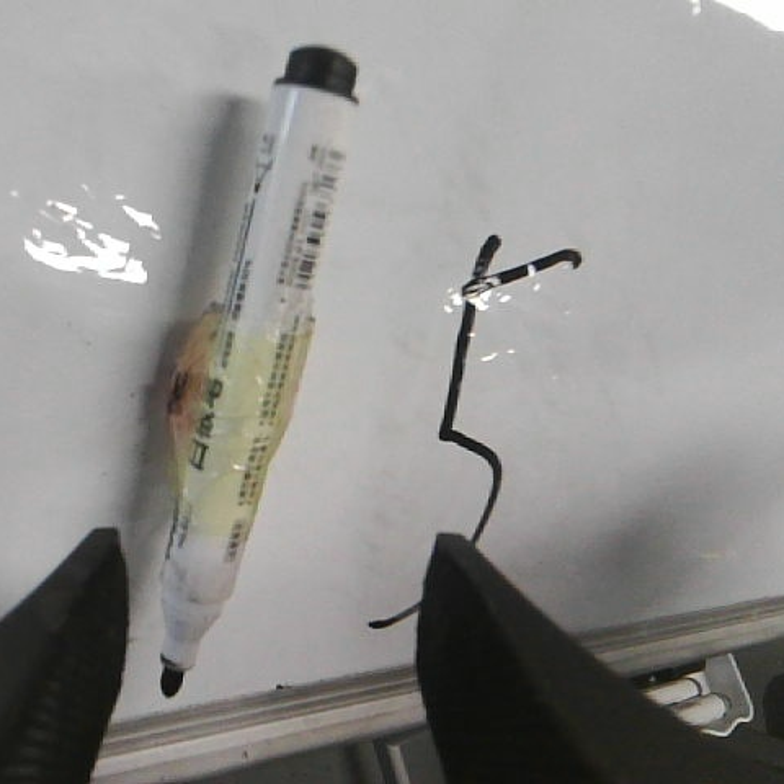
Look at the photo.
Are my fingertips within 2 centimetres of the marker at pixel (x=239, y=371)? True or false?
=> false
